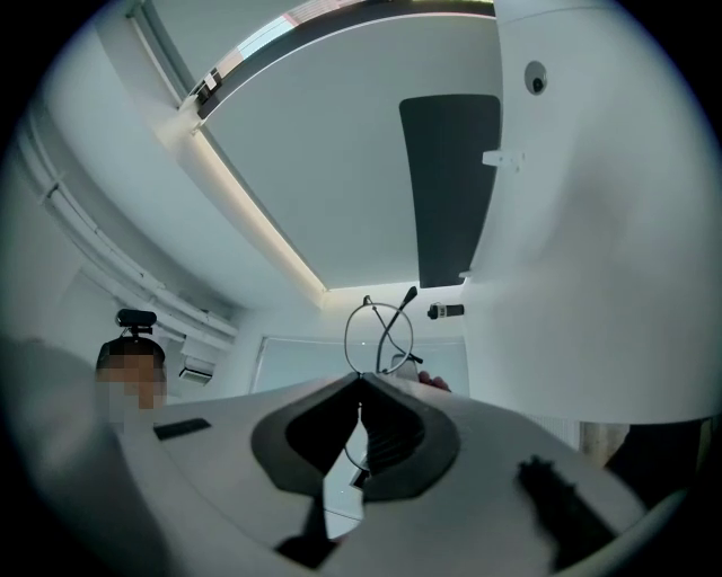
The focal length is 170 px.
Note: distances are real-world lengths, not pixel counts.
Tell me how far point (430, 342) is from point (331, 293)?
83.5 centimetres

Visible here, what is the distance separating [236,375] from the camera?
1273 mm

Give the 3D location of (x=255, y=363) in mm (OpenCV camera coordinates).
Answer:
(-923, 683, 1280)

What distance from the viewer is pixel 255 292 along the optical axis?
3.976ft

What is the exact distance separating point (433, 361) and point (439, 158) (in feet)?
3.362

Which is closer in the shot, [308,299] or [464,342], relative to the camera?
[464,342]

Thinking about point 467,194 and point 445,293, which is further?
point 445,293

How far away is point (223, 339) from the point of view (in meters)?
1.378

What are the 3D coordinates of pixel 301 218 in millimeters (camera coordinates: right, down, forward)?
(-282, -324, 757)

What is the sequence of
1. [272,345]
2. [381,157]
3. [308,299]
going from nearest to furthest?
[381,157] < [308,299] < [272,345]

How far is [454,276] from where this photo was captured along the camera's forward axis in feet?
2.574

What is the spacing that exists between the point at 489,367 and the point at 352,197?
86.8 centimetres

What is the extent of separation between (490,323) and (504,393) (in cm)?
25.3

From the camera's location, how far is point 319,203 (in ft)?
2.238

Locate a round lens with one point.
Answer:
(378, 335)

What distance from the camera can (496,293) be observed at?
0.477 meters

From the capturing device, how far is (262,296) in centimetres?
126.4

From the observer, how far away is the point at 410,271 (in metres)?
1.029
